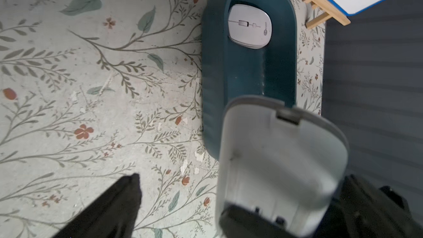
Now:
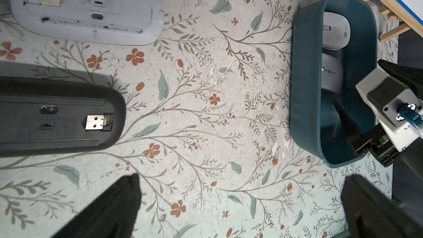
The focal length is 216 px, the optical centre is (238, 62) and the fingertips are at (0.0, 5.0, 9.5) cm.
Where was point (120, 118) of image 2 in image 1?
out of view
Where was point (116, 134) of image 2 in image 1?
out of view
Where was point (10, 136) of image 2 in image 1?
out of view
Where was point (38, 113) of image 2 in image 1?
out of view
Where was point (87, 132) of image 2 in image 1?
out of view
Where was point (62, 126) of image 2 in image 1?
out of view
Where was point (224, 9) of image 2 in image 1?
[89, 7]
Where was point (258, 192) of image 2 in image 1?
[164, 222]
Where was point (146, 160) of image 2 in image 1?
out of view
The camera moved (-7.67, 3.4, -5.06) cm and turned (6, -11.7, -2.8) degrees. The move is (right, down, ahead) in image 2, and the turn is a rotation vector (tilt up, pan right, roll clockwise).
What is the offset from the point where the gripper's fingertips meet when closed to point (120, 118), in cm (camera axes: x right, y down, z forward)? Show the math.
Same point in image 1: out of view, so can't triangulate
Depth by eye: about 19.8 cm
Right of the camera: about -10.8 cm
Down from the camera: about 4.8 cm
From the fingertips = (right, down, depth) - fingertips = (-10.8, 4.8, 19.8) - (0.0, 5.0, 9.5) = (-10.8, -0.2, 10.3) cm
Between the fingers? no
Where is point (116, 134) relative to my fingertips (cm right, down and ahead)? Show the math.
Same point in image 1: out of view, so can't triangulate
Depth by eye: about 19.7 cm
Right of the camera: about -11.1 cm
Down from the camera: about 6.1 cm
From the fingertips = (right, down, depth) - fingertips = (-11.1, 6.1, 19.7) - (0.0, 5.0, 9.5) = (-11.1, 1.1, 10.2) cm
Between the fingers? no
